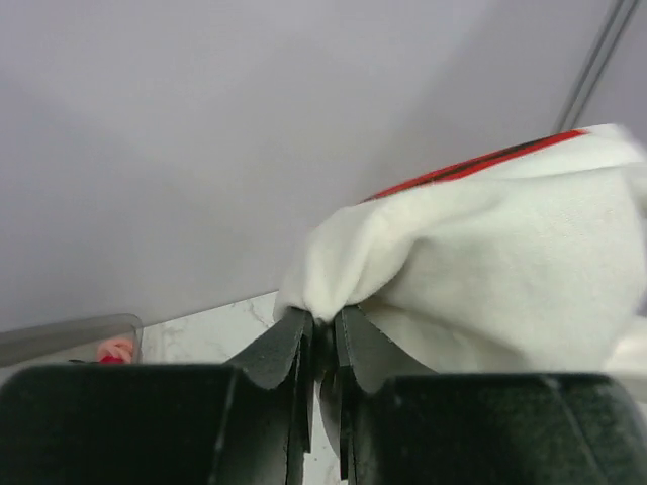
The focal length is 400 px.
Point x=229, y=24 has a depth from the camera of 47.1 cm.
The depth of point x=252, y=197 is 66.6 cm.
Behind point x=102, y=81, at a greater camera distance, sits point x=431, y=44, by 11.5 cm.
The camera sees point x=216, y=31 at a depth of 47.2 cm.
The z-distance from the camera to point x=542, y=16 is 61.1 cm.
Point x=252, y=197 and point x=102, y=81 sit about 27.0 cm from each other.
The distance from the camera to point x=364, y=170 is 70.9 cm.
